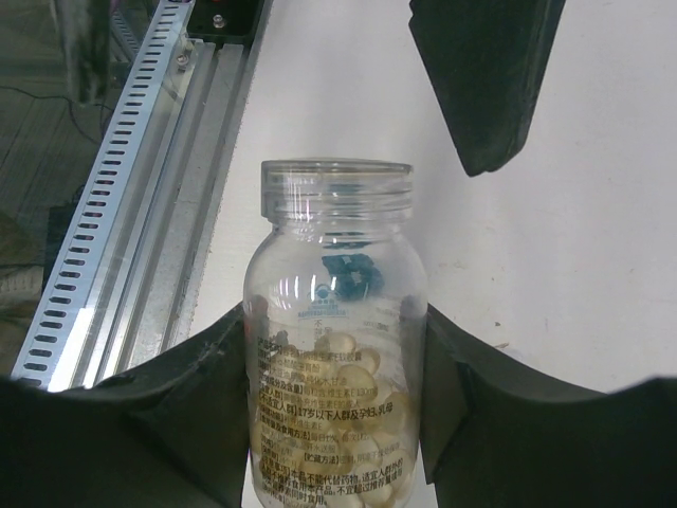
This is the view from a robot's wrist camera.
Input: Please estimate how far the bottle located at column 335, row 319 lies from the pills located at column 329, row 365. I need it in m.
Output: 0.011
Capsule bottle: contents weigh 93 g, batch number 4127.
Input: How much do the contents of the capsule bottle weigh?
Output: The contents weigh 93 g.
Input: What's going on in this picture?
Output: A clear bottle of pale yellow softgel capsules with printed Chinese text sits between dark gripper fingers, over a white surface with a slotted metal rail off to the left.
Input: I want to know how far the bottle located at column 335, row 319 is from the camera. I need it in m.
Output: 0.095
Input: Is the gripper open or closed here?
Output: It is partly open, with its fingers on either side of the bottle.
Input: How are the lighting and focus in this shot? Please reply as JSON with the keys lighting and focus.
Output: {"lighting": "bright and fairly even on the white surface, dimmer at the upper left", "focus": "bottle mostly clear, nearby gripper fingers blurry"}
